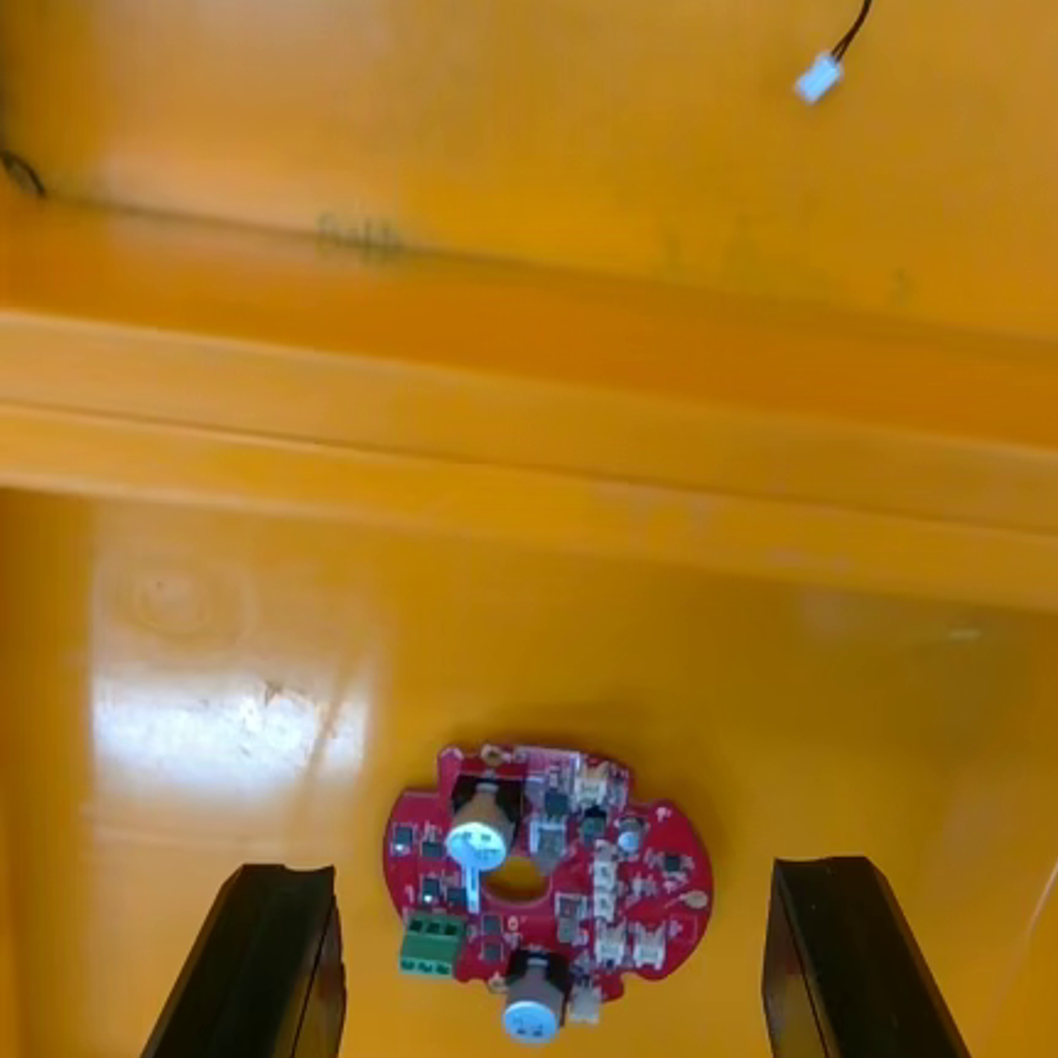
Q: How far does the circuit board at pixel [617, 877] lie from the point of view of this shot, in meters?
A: About 0.258m
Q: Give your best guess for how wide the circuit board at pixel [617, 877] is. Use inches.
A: About 3.6in
